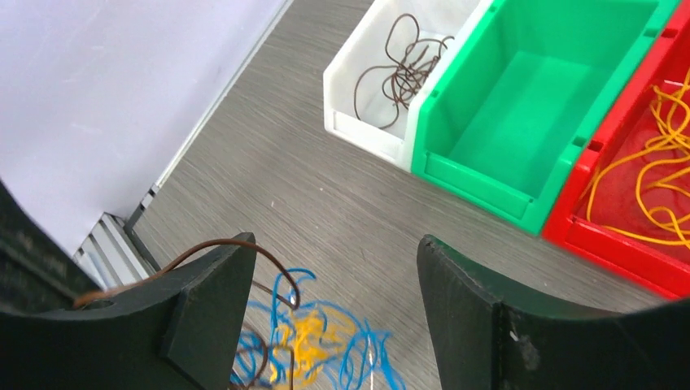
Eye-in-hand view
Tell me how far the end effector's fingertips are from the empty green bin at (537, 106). Roughly 27.8 centimeters.
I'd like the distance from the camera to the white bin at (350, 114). Roughly 39.7 centimeters.
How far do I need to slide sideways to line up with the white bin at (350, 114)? Right: 1.5 centimeters.
